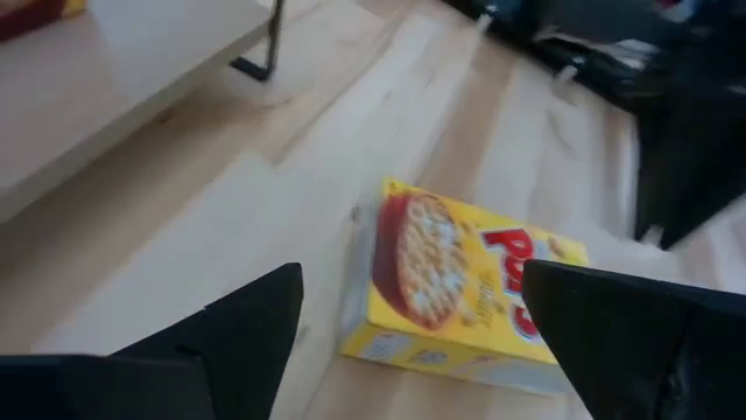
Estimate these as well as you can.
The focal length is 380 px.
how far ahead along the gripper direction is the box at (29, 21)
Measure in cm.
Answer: 7.0 centimeters in the pointing direction.
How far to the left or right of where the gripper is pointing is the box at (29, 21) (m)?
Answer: Estimate: 0.148 meters to the left.
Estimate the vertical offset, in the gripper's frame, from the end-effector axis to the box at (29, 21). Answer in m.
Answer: It's 0.076 meters up.
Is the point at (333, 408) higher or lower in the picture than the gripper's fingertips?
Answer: The point at (333, 408) is lower in the picture.
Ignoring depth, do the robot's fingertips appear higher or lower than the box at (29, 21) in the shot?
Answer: In the shot, the robot's fingertips appear lower than the box at (29, 21).
